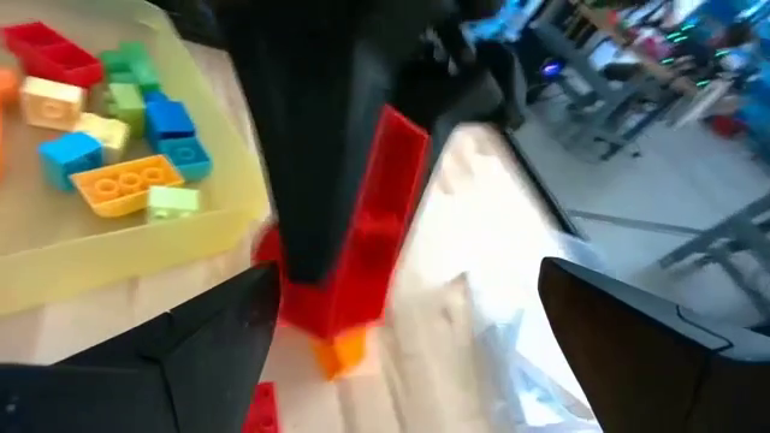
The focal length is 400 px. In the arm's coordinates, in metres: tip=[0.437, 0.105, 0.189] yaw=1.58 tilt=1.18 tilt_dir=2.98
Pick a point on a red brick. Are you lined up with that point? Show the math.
Red brick: pixel (375, 229)
Spot straight below the gripper: below the image
Gap right in the image ≈ -0.013 m
Gap up in the image ≈ 0.016 m
Image right, in the arm's axes = (cos(yaw), sin(yaw)) = (cos(1.58), sin(1.58)) = (-0.009, 1.000)
Image up, in the arm's axes = (-sin(yaw), cos(yaw)) = (-1.000, -0.009)
Move = gap right * image right + gap up * image up = -0.013 * (-0.009, 1.000) + 0.016 * (-1.000, -0.009) = (-0.016, -0.013) m
Target = tip + move = (0.437, 0.105) + (-0.016, -0.013) = (0.421, 0.092) m
Distance to move = sqrt((-0.016)^2 + (-0.013)^2) = 0.021 m
Lined up (within 0.02 m)? 0.021 >= 0.02, so no
